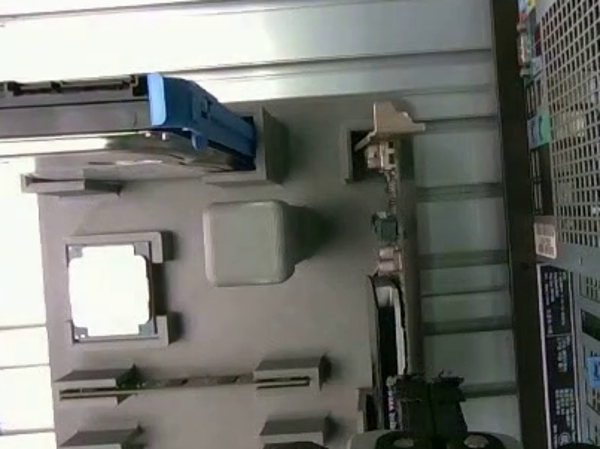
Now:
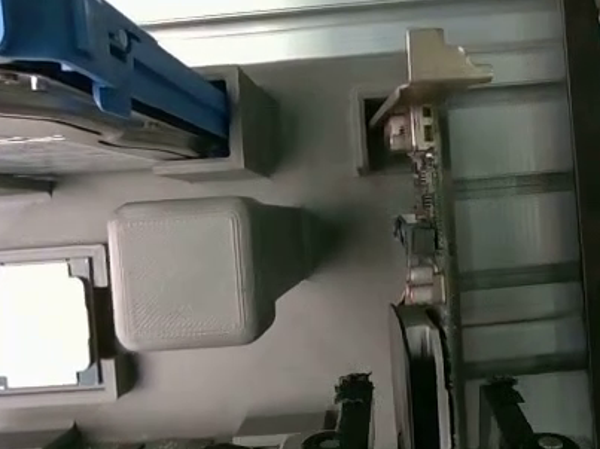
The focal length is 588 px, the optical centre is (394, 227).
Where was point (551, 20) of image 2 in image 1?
[488, 70]
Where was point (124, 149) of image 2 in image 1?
[190, 166]
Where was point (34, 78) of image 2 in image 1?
[165, 133]
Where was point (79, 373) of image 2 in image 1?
[140, 326]
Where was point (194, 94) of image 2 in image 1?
[236, 129]
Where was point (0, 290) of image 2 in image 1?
[84, 264]
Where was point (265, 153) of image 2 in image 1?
[279, 167]
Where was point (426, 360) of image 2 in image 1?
[389, 309]
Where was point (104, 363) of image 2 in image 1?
[159, 319]
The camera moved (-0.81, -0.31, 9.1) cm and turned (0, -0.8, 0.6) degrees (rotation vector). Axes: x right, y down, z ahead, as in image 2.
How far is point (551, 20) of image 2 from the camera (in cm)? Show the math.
In image 1: (488, 70)
Lens distortion: small
Without the rotation = (488, 70) rotated by (0, 0.8, -0.6) degrees = (495, 69)
Shift in x = 495 - 551 = -56 px
Pixels from centre = 495 - 394 = 101 px
Depth = (focal length × move right - pixels from centre × move ahead) / shift = (588 × (-0.81) - 101 × 9.1) / (-56) = (-476.28 - 919.1) / (-56) = -1395.38 / (-56) = 24.9 cm
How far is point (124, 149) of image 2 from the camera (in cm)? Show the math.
In image 1: (190, 166)
Lens distortion: small
Without the rotation = (190, 166) rotated by (0, 0.8, -0.6) degrees = (199, 168)
Shift in x = 199 - 124 = 75 px
Pixels from centre = 199 - 394 = -195 px
Depth = (focal length × move right - pixels from centre × move ahead) / shift = (588 × (-0.81) - (-195) × 9.1) / 75 = (-476.28 - (-1774.5)) / 75 = 1298.22 / 75 = 17.3 cm
